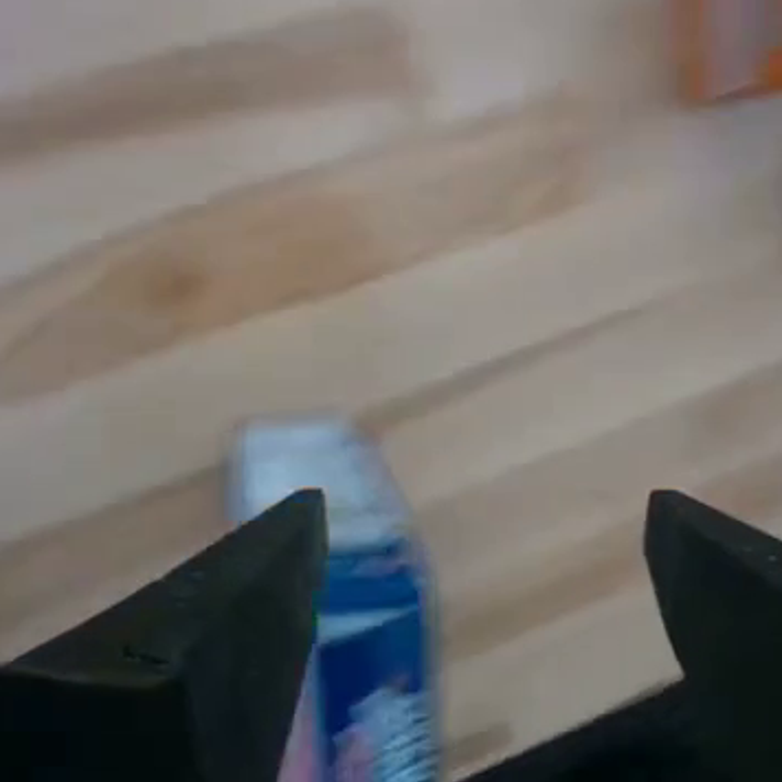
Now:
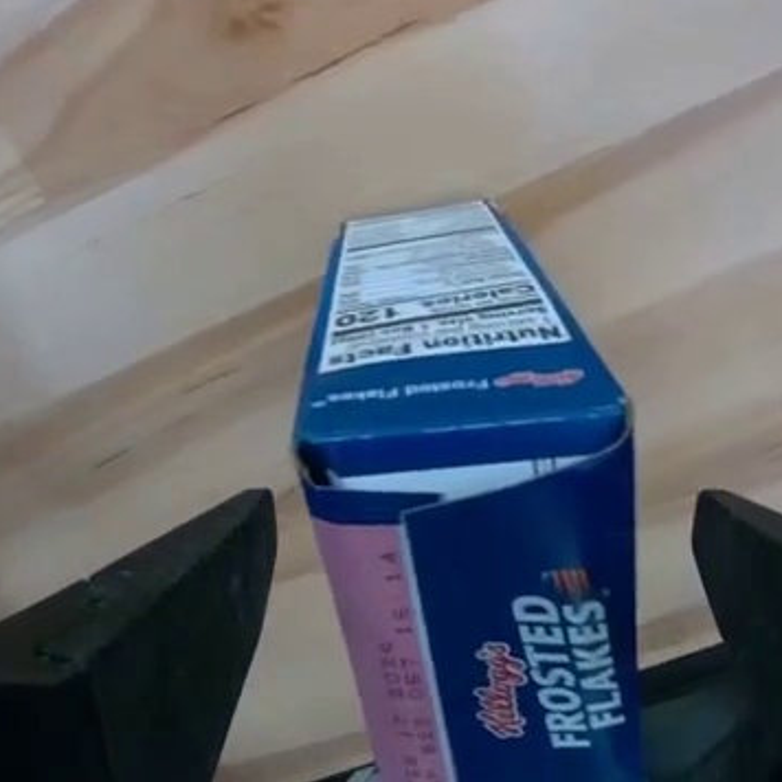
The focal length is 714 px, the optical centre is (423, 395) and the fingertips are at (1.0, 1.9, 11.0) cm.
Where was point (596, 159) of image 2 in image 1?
[423, 390]
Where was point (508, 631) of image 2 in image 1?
[360, 721]
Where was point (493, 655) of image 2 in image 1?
[351, 734]
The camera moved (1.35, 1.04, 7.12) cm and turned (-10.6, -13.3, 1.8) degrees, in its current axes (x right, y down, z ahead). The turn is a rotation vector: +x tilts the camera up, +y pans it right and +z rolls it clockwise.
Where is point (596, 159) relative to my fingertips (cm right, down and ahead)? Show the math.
Same point in image 1: (423, 390)
Lens distortion: small
Without the rotation = (423, 390) rotated by (10.6, 13.3, -1.8) degrees = (592, 251)
Shift in y = 251 − 159 = 92 px
Pixels from centre = 251 − 395 = -144 px
Depth = (focal length × move down − pixels from centre × move ahead) ÷ shift = (714 × 1.04 − (-144) × 7.12) ÷ 92 = (742.56 − (-1025.28)) ÷ 92 = 1767.84 ÷ 92 = 19.2 cm
Right of the camera = (x − centre x) × depth ÷ focal length = (596 − 423) × 19.2 ÷ 714 = 4.7 cm
Down from the camera = (y − centre y) × depth ÷ focal length = (159 − 395) × 19.2 ÷ 714 = -6.3 cm
From the fingertips = (right, down, depth) − fingertips = (4.7, -6.3, 19.2) − (1.0, 1.9, 11.0) = (3.7, -8.2, 8.2) cm
Would the fingertips close on that exact spot? no
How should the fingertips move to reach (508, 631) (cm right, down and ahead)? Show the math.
Same point in image 1: (360, 721)
Lens distortion: small
Without the rotation = (360, 721) rotated by (10.6, 13.3, -1.8) degrees = (534, 573)
Shift in y = 573 − 631 = -58 px
Pixels from centre = 573 − 395 = 178 px
Depth = (focal length × move down − pixels from centre × move ahead) ÷ shift = (714 × 1.04 − 178 × 7.12) ÷ (-58) = (742.56 − 1267.36) ÷ (-58) = -524.8 ÷ (-58) = 9.0 cm
Right of the camera = (x − centre x) × depth ÷ focal length = (508 − 423) × 9.0 ÷ 714 = 1.1 cm
Down from the camera = (y − centre y) × depth ÷ focal length = (631 − 395) × 9.0 ÷ 714 = 3.0 cm
From the fingertips = (right, down, depth) − fingertips = (1.1, 3.0, 9.0) − (1.0, 1.9, 11.0) = (0.1, 1.1, -2.0) cm
Would the fingertips close on that exact spot? yes
